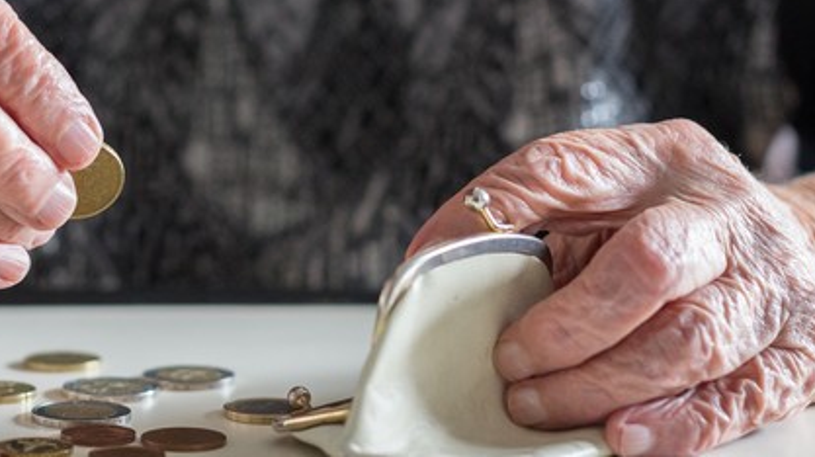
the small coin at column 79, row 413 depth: 68 cm.
